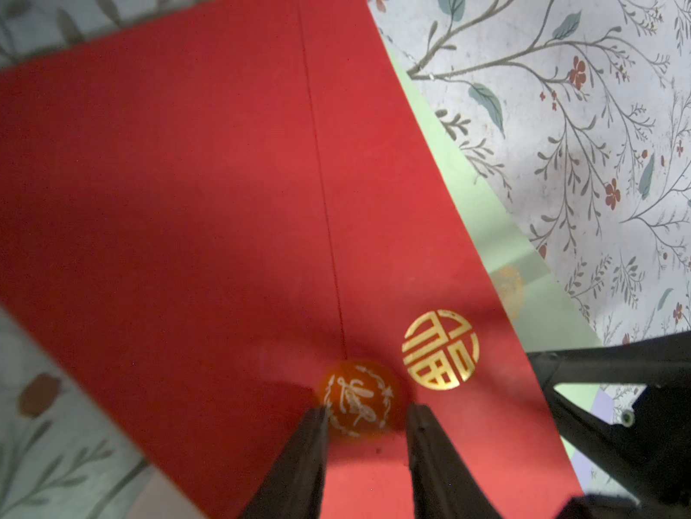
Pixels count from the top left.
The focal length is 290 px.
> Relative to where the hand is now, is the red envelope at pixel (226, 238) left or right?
Left
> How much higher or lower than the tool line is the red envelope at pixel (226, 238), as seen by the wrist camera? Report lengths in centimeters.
Up 5.7cm
